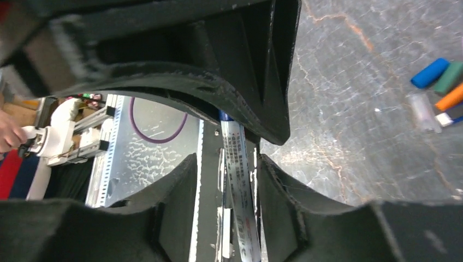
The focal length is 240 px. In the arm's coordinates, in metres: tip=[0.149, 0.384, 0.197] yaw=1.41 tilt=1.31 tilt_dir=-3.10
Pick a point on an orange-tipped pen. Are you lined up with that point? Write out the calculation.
Orange-tipped pen: pixel (450, 100)
Spot straight below the gripper: (319, 188)
Offset right in the picture ~ 0.139 m
Offset up in the picture ~ 0.071 m
Picture right, in the arm's axes = (cos(yaw), sin(yaw)) = (cos(1.41), sin(1.41)) = (0.160, 0.987)
Picture up, in the arm's axes = (-sin(yaw), cos(yaw)) = (-0.987, 0.160)
Move = offset right * picture right + offset up * picture up = 0.139 * (0.160, 0.987) + 0.071 * (-0.987, 0.160) = (-0.048, 0.149) m
Target = tip + move = (0.149, 0.384) + (-0.048, 0.149) = (0.101, 0.533) m
Length of the move = sqrt((-0.048)**2 + 0.149**2) = 0.157 m
Lined up (within 0.02 m)? 0.157 >= 0.02, so no
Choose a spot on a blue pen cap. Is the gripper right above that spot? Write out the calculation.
Blue pen cap: pixel (431, 73)
Spot straight below the gripper: (319, 188)
Offset right in the picture ~ 0.133 m
Offset up in the picture ~ 0.104 m
Picture right, in the arm's axes = (cos(yaw), sin(yaw)) = (cos(1.41), sin(1.41)) = (0.160, 0.987)
Picture up, in the arm's axes = (-sin(yaw), cos(yaw)) = (-0.987, 0.160)
Move = offset right * picture right + offset up * picture up = 0.133 * (0.160, 0.987) + 0.104 * (-0.987, 0.160) = (-0.081, 0.148) m
Target = tip + move = (0.149, 0.384) + (-0.081, 0.148) = (0.068, 0.532) m
Length of the move = sqrt((-0.081)**2 + 0.148**2) = 0.169 m
Lined up (within 0.02 m)? 0.169 >= 0.02, so no
